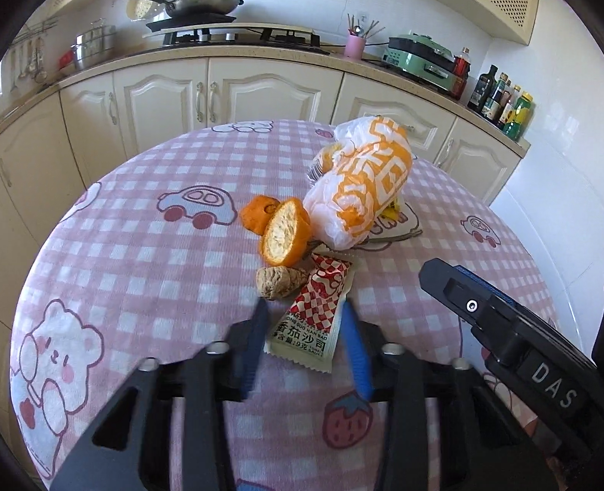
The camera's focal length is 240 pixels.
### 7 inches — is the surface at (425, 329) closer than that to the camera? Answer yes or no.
Yes

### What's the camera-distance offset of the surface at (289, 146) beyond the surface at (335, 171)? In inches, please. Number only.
3.9

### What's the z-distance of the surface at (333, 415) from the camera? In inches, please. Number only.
3.7

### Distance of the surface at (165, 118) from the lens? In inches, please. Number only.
25.4

